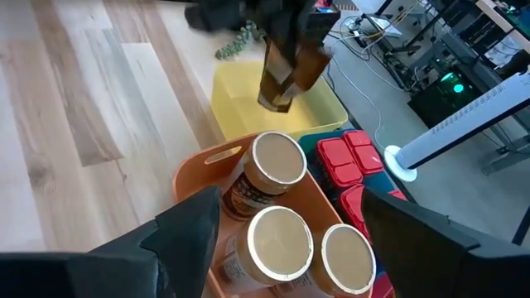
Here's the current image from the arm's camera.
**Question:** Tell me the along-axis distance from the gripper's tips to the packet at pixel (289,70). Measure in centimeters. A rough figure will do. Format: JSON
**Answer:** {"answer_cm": 24}

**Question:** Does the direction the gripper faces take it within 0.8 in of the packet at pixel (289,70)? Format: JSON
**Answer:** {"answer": false}

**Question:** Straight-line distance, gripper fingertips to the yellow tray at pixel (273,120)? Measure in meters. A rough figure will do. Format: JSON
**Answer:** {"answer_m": 0.34}

